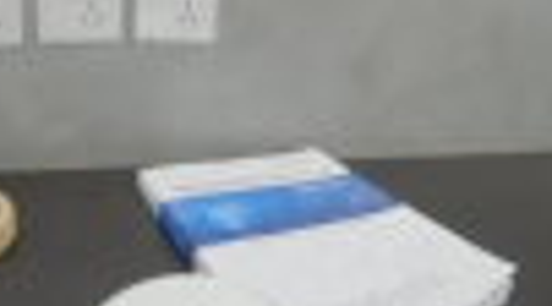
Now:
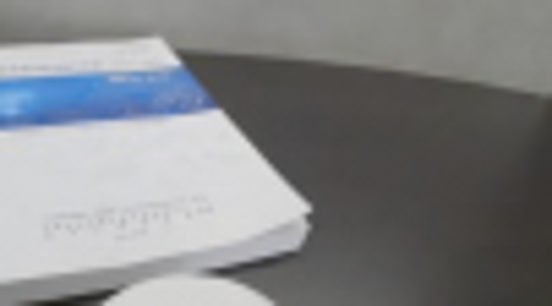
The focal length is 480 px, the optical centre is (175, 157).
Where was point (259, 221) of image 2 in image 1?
[482, 286]
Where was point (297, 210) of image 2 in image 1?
[504, 272]
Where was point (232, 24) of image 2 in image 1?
[369, 129]
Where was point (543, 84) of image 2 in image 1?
out of view
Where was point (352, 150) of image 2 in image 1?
[500, 223]
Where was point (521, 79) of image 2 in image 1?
out of view
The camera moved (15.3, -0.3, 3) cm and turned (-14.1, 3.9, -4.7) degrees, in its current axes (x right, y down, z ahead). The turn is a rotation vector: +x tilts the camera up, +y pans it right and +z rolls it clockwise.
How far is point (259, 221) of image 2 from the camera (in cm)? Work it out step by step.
In image 1: (482, 286)
Lens distortion: too large to triangulate
Estimated depth ≈ 29.9 cm
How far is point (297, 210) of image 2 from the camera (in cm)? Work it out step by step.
In image 1: (504, 272)
Lens distortion: too large to triangulate
Estimated depth ≈ 30.9 cm
